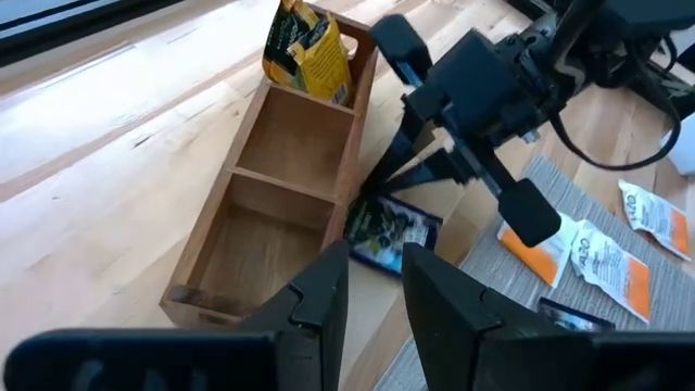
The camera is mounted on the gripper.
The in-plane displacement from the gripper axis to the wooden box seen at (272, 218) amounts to 65 millimetres to the left and 41 millimetres down.
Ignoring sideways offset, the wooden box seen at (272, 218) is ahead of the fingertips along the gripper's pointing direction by 128 millimetres.
